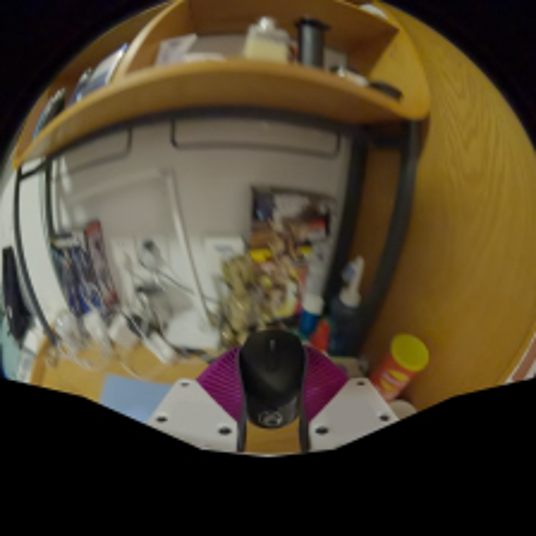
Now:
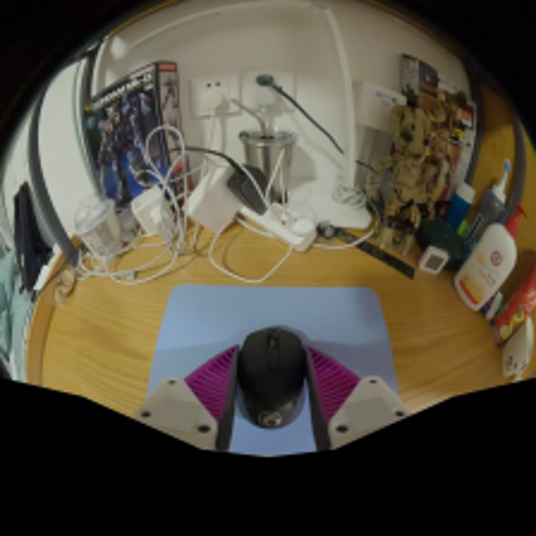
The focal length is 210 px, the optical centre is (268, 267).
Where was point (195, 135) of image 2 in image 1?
[116, 278]
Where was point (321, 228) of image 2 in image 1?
[180, 350]
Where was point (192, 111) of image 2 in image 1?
[113, 262]
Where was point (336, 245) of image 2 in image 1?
[190, 359]
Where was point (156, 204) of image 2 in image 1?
[96, 325]
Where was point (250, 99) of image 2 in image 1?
[142, 257]
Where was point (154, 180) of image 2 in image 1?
[95, 307]
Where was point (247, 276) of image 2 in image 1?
[139, 374]
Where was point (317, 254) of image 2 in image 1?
[176, 365]
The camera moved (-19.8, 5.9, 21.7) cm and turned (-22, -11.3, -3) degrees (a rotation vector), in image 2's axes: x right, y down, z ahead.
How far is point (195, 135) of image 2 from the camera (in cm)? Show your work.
In image 1: (116, 278)
Lens distortion: too large to triangulate
Estimated depth ≈ 32.6 cm
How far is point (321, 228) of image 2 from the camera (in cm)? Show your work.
In image 1: (180, 350)
Lens distortion: too large to triangulate
Estimated depth ≈ 29.4 cm
